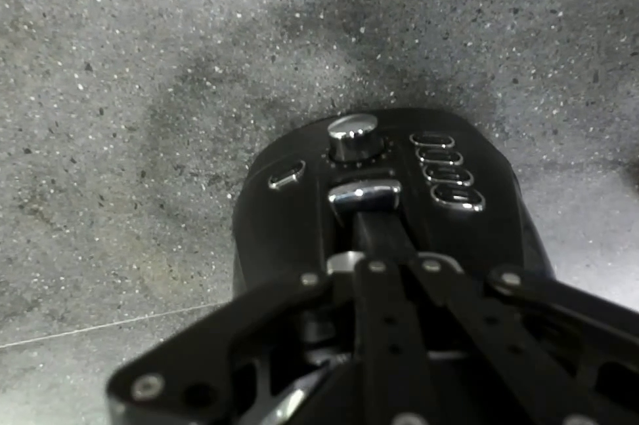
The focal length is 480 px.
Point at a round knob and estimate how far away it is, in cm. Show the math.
Pixel: (354, 138)
Edges: (329, 140), (378, 136)
Size in the image = √((378 − 329)² + (140 − 136)²) = 49 px
Actual size ≈ 2.2 cm
Depth = focal length × actual size ÷ size in the image = 480 × 2.2 ÷ 49 = 21.6 cm
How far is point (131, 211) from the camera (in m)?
0.32
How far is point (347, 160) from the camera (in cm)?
22.1
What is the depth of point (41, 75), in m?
0.28
